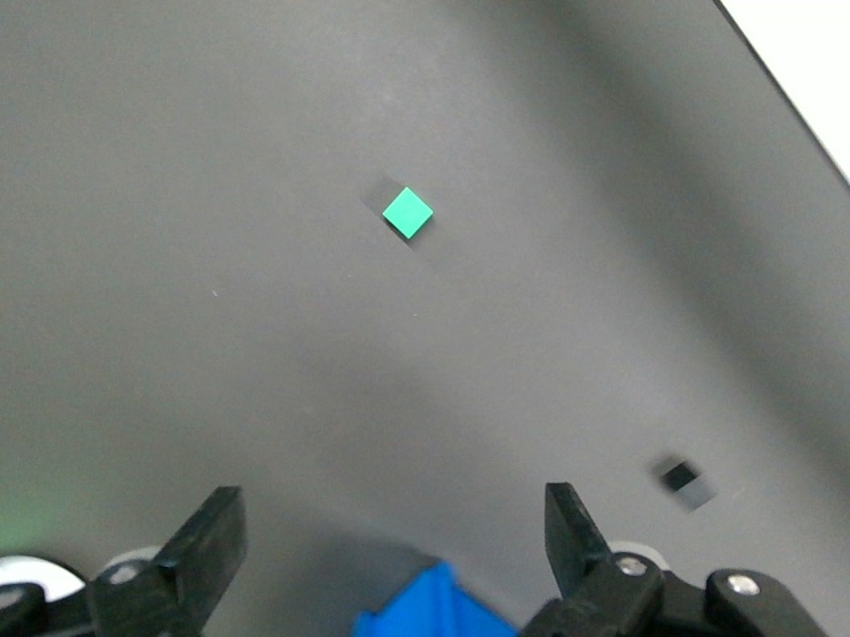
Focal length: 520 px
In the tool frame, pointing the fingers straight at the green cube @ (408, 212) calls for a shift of 1.1 centimetres left and 14.3 centimetres up.
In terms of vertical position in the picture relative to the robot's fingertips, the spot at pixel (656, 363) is further up.
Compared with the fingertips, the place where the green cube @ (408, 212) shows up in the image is higher.
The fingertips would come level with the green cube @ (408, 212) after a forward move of 36.9 centimetres.
